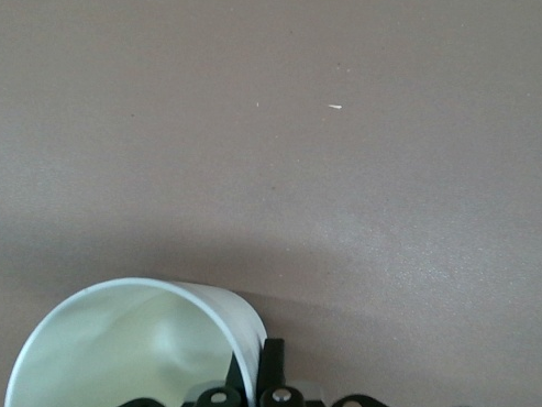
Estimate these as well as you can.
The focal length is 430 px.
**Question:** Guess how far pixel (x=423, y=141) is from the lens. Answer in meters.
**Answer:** around 0.203 m

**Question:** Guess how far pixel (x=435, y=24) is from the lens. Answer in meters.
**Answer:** around 0.211 m

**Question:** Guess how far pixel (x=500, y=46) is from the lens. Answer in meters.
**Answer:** around 0.207 m

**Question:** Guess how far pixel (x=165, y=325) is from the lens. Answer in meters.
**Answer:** around 0.199 m

